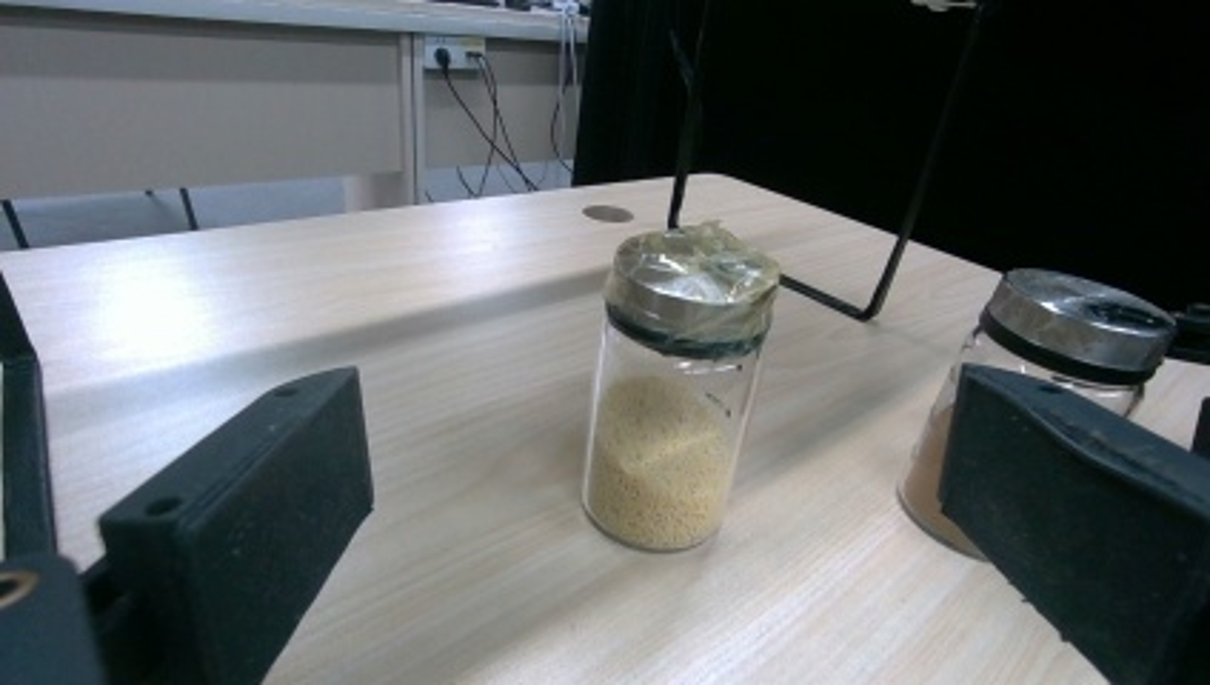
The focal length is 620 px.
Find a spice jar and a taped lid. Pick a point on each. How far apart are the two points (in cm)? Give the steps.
Spice jar: pixel (1068, 332), depth ~ 20.6 cm
Taped lid: pixel (692, 286), depth ~ 18.9 cm
Offset across the image ~ 12.9 cm
Depth offset = 20.6 - 18.9 = 1.7 cm
Straight-line distance = sqrt(offset across the image**2 + depth offset**2) = sqrt(12.9**2 + 1.7**2) = 13.0 cm
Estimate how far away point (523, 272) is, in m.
0.450
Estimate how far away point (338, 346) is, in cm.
33.6
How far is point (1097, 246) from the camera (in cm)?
88.2
